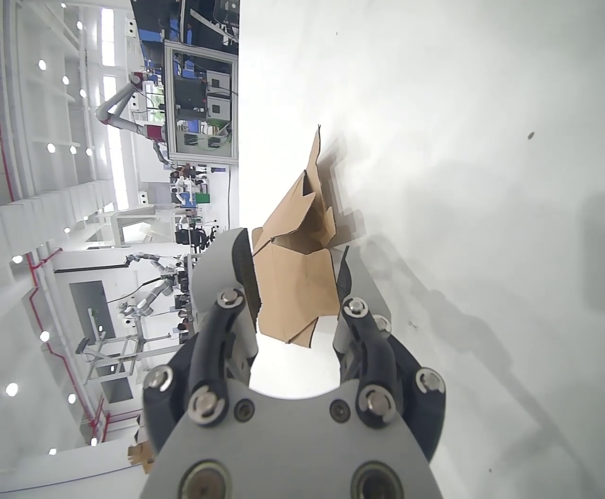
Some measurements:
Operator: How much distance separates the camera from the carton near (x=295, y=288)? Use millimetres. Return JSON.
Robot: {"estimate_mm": 154}
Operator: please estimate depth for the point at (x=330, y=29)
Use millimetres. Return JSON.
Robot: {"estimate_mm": 162}
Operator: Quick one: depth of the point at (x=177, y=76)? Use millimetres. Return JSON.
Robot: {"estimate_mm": 2638}
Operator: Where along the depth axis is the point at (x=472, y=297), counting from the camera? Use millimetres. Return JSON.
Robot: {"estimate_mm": 91}
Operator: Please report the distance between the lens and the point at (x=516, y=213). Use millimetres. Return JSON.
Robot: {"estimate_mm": 76}
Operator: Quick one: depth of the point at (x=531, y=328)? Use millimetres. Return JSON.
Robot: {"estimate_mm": 73}
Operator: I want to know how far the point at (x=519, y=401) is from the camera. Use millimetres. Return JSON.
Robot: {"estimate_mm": 76}
